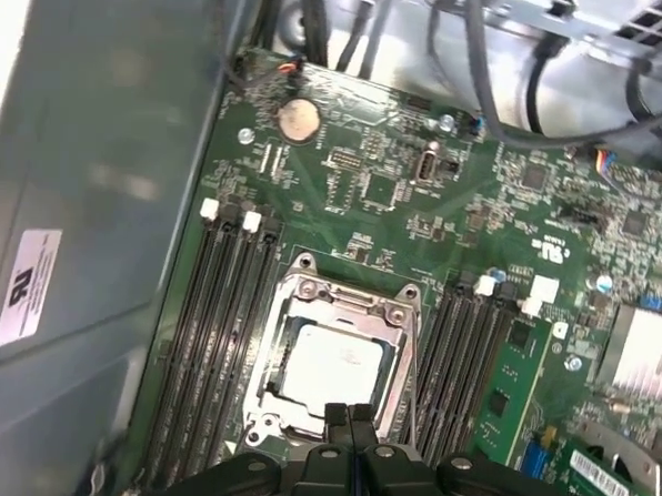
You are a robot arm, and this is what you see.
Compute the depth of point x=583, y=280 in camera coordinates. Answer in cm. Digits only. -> 22.8
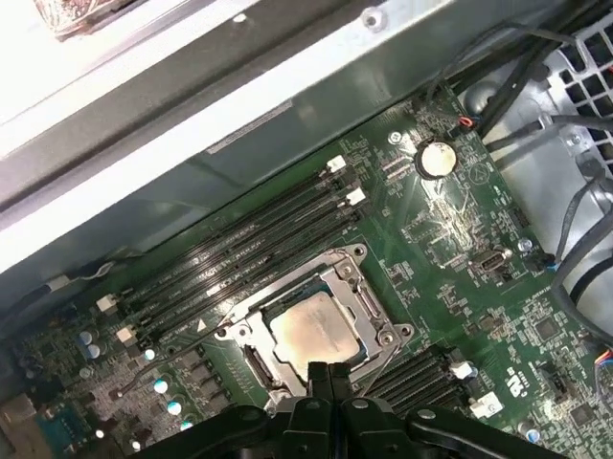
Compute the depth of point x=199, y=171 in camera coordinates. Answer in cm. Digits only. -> 13.4
